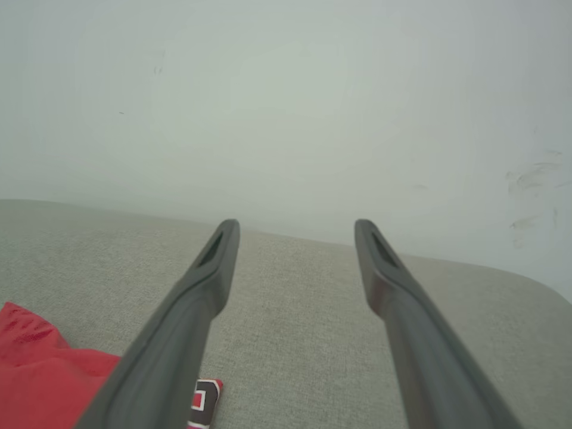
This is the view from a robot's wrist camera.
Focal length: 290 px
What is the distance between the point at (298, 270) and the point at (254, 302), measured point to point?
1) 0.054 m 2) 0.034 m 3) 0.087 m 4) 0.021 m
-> 3
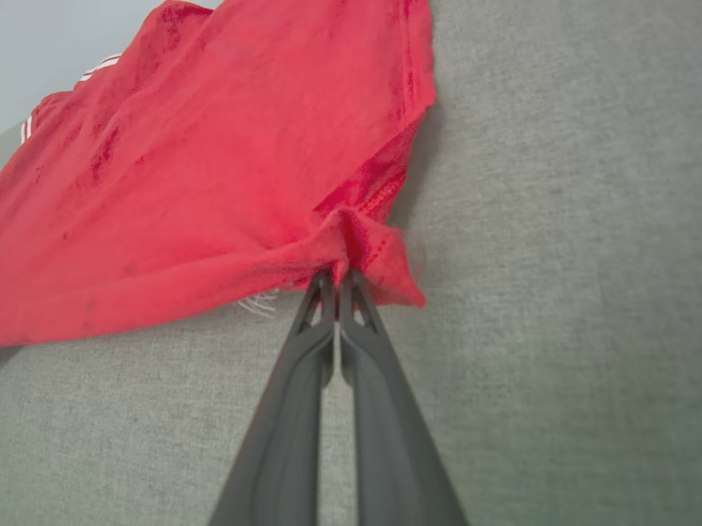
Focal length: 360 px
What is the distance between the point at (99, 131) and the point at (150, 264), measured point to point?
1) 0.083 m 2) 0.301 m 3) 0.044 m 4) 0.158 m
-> 4
